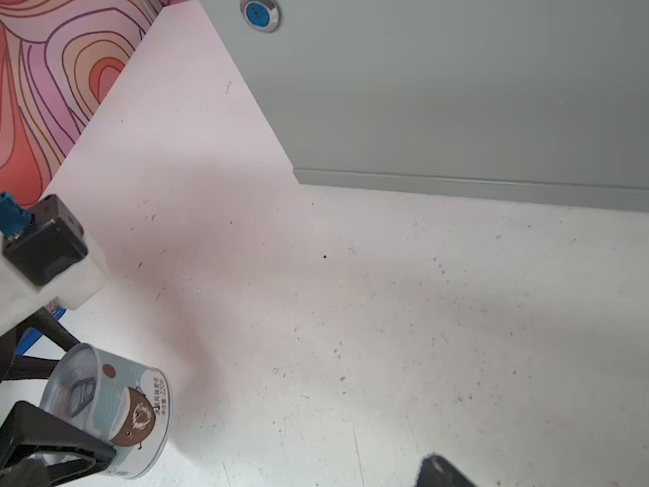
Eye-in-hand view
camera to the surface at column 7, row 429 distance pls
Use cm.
Close to 15.6 cm.
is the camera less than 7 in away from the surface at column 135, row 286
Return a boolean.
False
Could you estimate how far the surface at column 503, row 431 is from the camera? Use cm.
I'd estimate 26.1 cm.
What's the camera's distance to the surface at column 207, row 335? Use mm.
Depth: 354 mm.
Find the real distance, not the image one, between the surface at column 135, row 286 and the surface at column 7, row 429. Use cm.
Around 26.9 cm.
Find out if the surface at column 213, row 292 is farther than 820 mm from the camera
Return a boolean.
False
